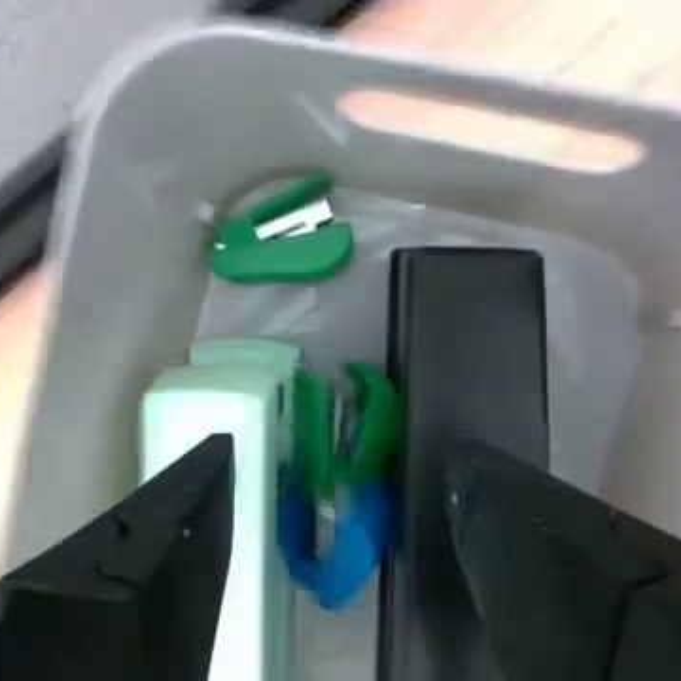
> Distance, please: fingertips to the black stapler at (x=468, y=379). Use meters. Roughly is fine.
The gap from the gripper tips to the black stapler at (x=468, y=379) is around 0.04 m.
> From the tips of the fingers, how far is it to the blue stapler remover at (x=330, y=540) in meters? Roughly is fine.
The blue stapler remover at (x=330, y=540) sits 0.04 m from the gripper's fingertips.
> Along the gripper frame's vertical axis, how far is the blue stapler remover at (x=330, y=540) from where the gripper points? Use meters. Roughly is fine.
The gripper's vertical error to the blue stapler remover at (x=330, y=540), expressed in its own frame, is 0.03 m down.
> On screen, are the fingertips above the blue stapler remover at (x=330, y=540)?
Yes.
